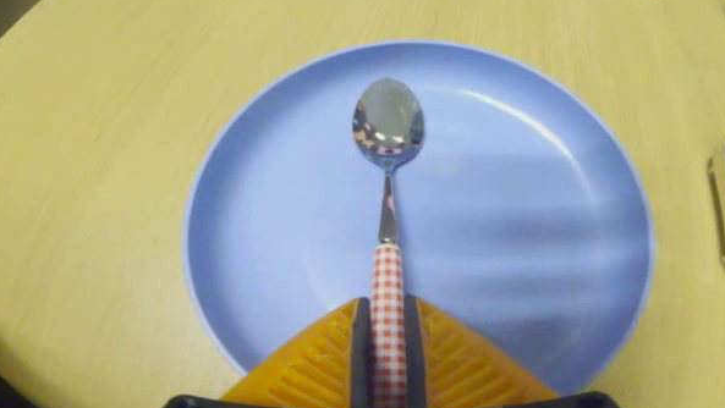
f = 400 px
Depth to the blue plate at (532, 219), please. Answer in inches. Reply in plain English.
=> Somewhere near 7.3in.
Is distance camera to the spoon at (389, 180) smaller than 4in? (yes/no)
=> no
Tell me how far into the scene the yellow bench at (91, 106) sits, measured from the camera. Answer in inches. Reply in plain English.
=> Around 9.6in.
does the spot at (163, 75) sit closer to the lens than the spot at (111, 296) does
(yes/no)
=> no
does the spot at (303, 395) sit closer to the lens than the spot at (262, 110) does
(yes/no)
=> yes
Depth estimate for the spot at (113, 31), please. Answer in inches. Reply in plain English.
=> The spot at (113, 31) sits about 11.0in away.
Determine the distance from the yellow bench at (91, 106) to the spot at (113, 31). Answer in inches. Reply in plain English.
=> It comes to 4.1in.
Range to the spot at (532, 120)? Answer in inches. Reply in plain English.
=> Looks like 8.0in.
